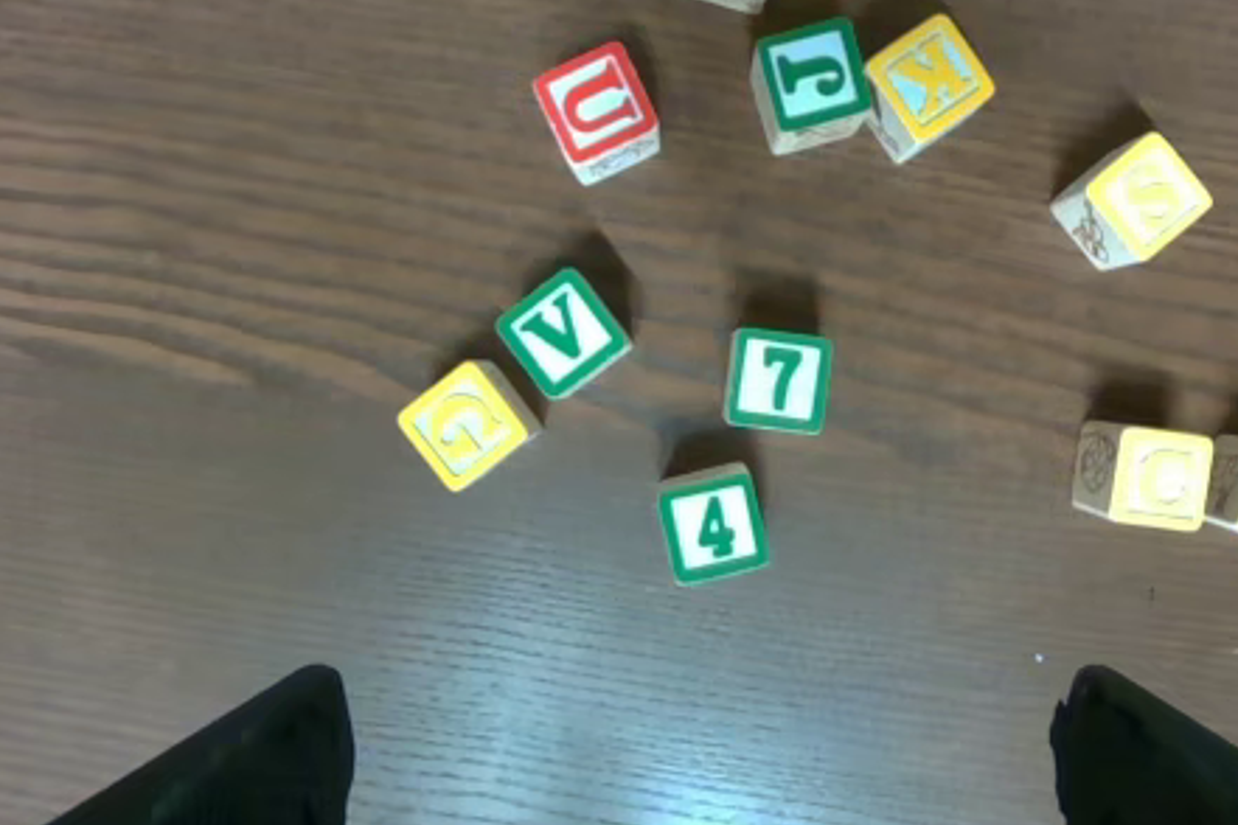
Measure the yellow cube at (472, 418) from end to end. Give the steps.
Real size: about 3.4 cm
Edge pixels: (424, 455), (512, 390)
Size in pixels = sqrt((512 - 424)^2 + (455 - 390)^2) = 109 px
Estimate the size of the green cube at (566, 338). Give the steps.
Real size: about 3.2 cm
Edge pixels: (531, 292), (594, 375)
Size in pixels = sqrt((594 - 531)^2 + (375 - 292)^2) = 104 px
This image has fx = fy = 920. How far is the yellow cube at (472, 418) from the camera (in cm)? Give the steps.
Distance = focal length * real size / size in pixels = 920 * 3.4 / 109 = 28.7 cm
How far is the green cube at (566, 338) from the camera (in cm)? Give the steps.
Distance = focal length * real size / size in pixels = 920 * 3.2 / 104 = 28.3 cm
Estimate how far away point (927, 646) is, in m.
0.314
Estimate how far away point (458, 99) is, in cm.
30.7
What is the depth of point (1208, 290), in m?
0.311
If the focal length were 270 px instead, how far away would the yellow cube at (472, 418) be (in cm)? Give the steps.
Distance = focal length * real size / size in pixels = 270 * 3.4 / 109 = 8.4 cm
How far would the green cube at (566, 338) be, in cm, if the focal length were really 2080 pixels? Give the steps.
Distance = focal length * real size / size in pixels = 2080 * 3.2 / 104 = 64.0 cm
